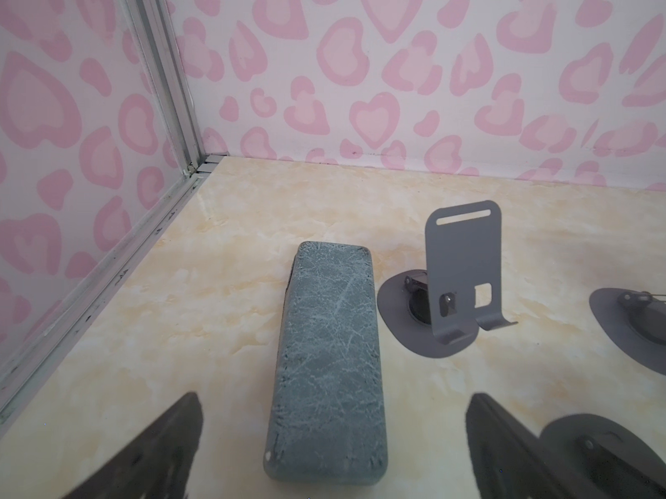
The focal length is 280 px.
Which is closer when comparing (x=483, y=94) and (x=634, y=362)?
(x=634, y=362)

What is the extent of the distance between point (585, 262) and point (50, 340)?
538 millimetres

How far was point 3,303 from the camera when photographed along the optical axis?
0.246 metres

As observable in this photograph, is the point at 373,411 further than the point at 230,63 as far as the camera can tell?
No

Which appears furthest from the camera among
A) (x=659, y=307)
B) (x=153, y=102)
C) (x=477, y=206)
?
(x=153, y=102)

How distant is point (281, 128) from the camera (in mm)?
440

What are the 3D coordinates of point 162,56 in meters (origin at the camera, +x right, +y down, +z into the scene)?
(-0.224, -0.237, 0.367)

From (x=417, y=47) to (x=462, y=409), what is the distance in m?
0.382

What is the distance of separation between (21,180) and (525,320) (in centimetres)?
46.0

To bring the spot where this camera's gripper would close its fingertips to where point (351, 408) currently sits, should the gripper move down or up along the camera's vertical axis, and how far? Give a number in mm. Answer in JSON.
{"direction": "down", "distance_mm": 36}

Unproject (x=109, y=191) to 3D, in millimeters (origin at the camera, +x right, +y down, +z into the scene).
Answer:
(-271, -65, 340)

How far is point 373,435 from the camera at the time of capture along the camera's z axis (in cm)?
15.4

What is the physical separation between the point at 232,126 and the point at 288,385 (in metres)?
0.405

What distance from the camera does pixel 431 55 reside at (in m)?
0.359

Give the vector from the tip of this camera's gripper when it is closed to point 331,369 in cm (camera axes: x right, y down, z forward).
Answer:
(-0.2, 2.0, 7.9)

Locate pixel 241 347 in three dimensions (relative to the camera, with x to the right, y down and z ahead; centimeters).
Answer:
(-7.1, 7.1, 21.8)

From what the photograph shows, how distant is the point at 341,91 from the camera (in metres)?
0.396

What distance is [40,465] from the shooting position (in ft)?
0.537

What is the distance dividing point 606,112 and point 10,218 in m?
0.686

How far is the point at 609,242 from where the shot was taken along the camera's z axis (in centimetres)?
31.6

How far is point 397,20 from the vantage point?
0.341 m

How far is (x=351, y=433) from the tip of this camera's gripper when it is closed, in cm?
7.3

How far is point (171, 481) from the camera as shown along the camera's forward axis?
7.9cm

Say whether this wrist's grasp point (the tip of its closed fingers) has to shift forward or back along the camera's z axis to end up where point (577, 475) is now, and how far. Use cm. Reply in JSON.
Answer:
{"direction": "back", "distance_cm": 3.4}

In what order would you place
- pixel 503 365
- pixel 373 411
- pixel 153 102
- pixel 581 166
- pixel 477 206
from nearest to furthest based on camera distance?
pixel 373 411 < pixel 477 206 < pixel 503 365 < pixel 153 102 < pixel 581 166

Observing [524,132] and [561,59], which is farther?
[524,132]

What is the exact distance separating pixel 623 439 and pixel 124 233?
517mm
